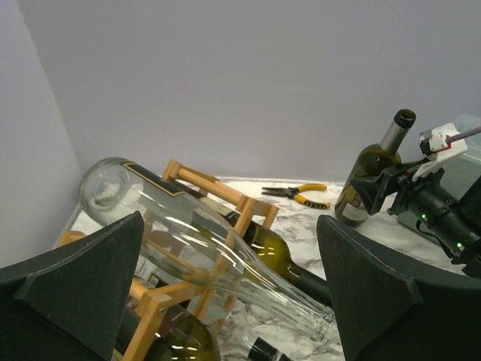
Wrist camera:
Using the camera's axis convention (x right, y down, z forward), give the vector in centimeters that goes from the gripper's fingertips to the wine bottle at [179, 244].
(-5.5, 3.9, 13.5)
